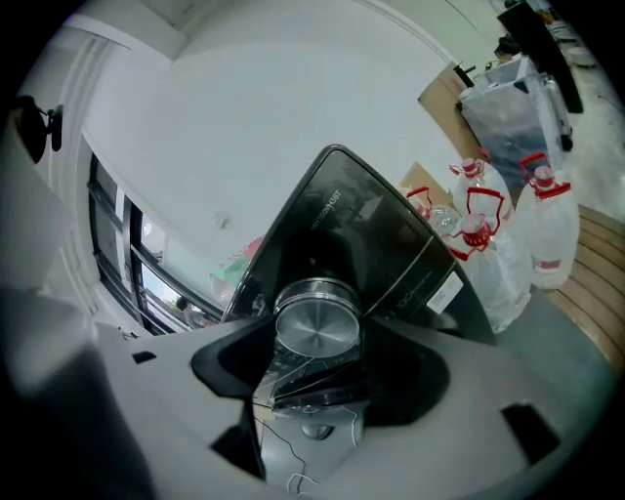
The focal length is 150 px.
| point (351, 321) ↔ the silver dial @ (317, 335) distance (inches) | 1 |
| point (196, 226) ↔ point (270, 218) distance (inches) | 22 |
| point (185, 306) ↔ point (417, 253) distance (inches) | 104 |
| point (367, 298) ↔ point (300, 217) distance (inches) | 3 |
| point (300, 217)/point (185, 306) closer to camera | point (300, 217) |
